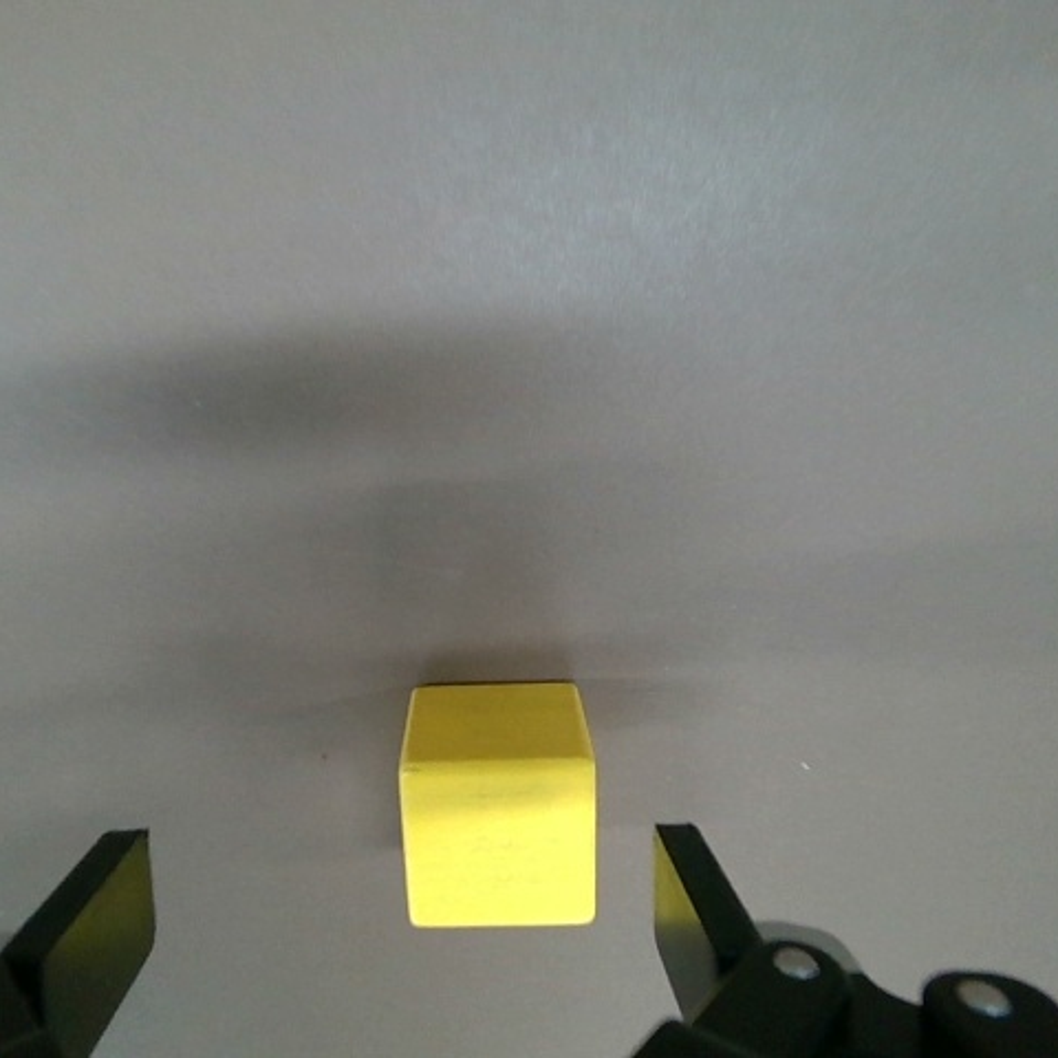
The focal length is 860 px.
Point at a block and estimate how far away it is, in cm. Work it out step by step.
Pixel: (499, 803)
Opposite edges: (498, 684), (498, 926)
Apparent span = 926 - 684 = 242 px
Actual span ~ 6.6 cm
Distance = focal length * actual span / apparent span = 860 * 6.6 / 242 = 23.5 cm
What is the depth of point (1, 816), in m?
0.28
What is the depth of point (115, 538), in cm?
25.2
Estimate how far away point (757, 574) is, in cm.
24.9
